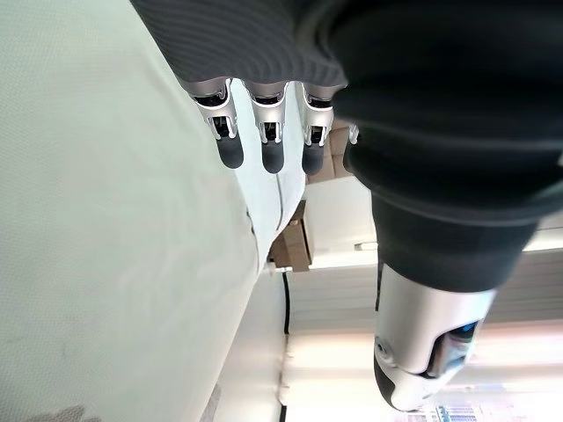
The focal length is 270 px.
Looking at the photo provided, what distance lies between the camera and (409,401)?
5.38 inches

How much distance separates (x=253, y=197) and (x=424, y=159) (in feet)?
1.93

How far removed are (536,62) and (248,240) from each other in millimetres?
560

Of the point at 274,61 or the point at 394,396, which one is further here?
the point at 394,396

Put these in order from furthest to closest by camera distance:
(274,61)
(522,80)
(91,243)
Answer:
1. (91,243)
2. (274,61)
3. (522,80)

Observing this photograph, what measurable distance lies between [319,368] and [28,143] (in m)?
2.31

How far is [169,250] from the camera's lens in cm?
34.5

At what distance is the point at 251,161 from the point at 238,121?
93 mm

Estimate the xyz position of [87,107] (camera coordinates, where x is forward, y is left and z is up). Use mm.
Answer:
(249, 181, 108)

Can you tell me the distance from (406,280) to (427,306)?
0.038ft

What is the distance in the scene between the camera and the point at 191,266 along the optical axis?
15.22 inches

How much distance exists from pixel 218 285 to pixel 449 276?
16.39 inches

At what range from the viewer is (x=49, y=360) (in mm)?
213

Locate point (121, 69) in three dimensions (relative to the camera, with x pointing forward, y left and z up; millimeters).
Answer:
(276, 166, 158)

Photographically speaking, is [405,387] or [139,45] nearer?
[405,387]

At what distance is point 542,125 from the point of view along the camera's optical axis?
5.3 centimetres

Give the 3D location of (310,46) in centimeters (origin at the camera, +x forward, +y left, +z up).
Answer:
(7.3, -0.6, 4.8)

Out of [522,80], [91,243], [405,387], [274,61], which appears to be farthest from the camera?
[91,243]

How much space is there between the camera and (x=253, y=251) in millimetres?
619

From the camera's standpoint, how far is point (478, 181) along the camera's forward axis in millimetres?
64

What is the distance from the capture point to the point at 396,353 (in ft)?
0.41

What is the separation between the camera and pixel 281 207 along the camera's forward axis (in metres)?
0.97
